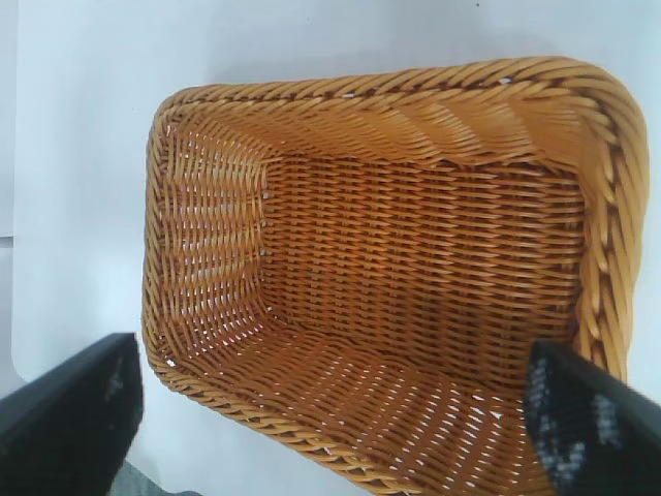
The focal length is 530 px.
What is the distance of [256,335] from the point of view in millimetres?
378

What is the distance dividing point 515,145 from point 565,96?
2.98 inches

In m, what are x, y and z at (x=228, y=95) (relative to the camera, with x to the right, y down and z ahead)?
(-0.060, -0.080, 0.292)

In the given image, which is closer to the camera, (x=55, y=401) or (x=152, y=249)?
(x=55, y=401)

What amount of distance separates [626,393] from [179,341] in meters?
0.31

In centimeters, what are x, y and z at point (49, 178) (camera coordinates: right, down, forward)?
(-32.2, -6.9, 59.4)

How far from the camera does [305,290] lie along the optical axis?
14.45 inches

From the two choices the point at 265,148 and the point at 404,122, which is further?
the point at 265,148

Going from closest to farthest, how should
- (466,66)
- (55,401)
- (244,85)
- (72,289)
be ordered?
(55,401), (466,66), (244,85), (72,289)

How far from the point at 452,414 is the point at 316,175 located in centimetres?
17.3

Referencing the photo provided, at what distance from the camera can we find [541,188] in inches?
10.50

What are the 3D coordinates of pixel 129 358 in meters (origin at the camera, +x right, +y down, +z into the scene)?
(-0.044, 0.025, 0.113)

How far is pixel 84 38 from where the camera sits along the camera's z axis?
0.53m

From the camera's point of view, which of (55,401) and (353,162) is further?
(353,162)

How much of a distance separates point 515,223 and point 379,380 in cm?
11.9

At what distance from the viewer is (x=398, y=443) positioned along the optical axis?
260 millimetres

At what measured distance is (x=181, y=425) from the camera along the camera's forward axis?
484mm

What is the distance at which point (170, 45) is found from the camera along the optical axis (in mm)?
448

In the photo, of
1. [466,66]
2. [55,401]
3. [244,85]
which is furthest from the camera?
[244,85]

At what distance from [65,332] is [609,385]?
0.62 m

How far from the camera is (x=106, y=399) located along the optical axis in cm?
10.3

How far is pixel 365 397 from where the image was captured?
0.975ft

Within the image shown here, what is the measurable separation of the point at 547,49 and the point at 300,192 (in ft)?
0.58
